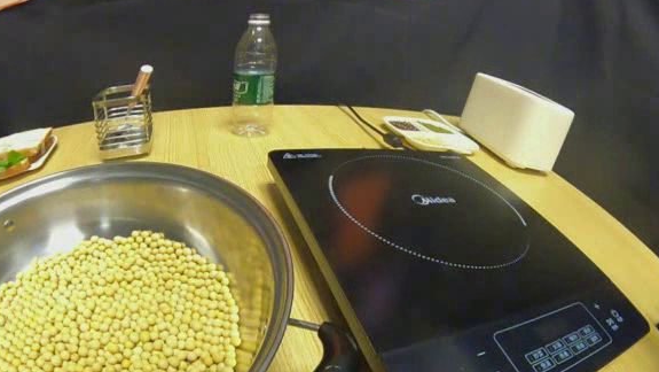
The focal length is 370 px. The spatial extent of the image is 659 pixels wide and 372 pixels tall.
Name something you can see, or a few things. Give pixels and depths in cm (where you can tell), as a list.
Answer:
- little wire basket (123,122)
- water bottle (252,75)
- black induction cooktop (450,284): 23.6 cm
- white box-shaped appliance (516,122): 62.1 cm
- plate (46,153): 45.5 cm

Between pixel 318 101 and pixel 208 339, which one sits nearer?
pixel 208 339

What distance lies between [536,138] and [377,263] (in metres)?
0.511

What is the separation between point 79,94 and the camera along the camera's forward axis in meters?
0.661

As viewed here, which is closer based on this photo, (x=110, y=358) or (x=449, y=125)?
(x=110, y=358)

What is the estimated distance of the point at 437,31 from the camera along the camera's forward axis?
0.884m

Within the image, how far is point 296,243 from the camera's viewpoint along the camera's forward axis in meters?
0.328

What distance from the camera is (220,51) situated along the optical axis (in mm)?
747

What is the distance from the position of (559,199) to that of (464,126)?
0.963 ft

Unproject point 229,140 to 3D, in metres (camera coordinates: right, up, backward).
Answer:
(-0.155, 0.088, -0.572)

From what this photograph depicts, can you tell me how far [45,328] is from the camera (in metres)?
0.175

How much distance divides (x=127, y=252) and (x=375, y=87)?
805 millimetres

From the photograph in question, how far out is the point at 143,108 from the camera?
0.468 meters

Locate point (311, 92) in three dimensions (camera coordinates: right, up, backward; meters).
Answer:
(-0.040, 0.263, -0.875)

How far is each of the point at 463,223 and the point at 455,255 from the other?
0.190 ft

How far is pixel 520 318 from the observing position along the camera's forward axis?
214 millimetres

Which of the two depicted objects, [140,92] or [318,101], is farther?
[318,101]

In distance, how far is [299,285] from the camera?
0.278 metres
